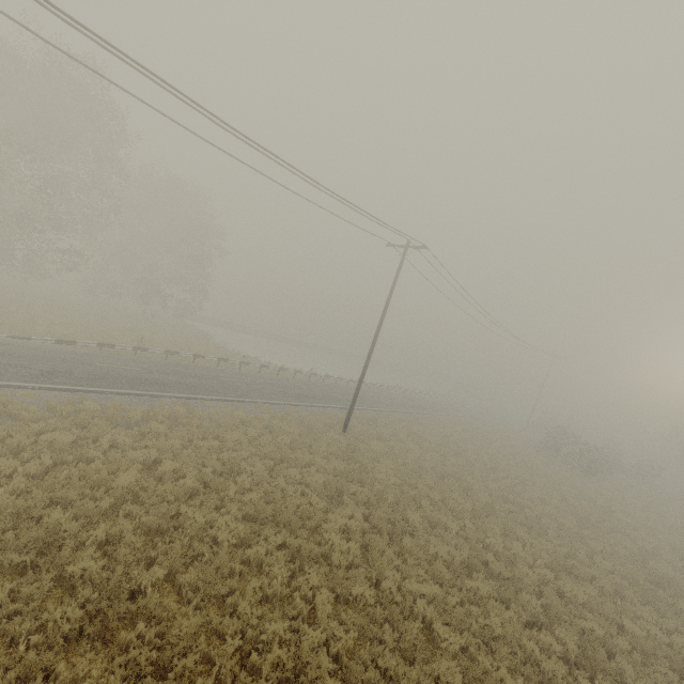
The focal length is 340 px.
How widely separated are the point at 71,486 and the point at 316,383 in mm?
25658

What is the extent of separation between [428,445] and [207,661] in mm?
19524

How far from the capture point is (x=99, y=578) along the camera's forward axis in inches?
263

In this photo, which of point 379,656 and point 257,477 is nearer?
point 379,656

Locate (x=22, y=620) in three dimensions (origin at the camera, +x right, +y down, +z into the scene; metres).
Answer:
(-5.17, 4.51, 5.54)

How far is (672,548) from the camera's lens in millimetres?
19359

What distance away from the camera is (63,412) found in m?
12.2

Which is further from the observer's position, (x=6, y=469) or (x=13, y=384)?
(x=13, y=384)

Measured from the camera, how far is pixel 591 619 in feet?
34.4

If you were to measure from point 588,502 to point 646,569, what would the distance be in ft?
26.8

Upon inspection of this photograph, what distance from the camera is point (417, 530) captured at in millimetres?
12492

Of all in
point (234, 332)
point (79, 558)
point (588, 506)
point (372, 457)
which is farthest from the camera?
point (234, 332)

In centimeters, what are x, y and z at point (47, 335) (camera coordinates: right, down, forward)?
(-1869, -44, 2170)

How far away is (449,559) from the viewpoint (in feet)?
35.5

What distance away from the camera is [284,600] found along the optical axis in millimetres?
7883

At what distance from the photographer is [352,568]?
30.5 feet

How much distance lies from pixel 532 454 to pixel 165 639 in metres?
34.5

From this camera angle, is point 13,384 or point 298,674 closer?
point 298,674

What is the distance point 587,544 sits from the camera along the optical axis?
15.4 m

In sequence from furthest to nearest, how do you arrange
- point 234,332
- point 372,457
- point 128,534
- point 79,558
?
point 234,332 > point 372,457 > point 128,534 > point 79,558
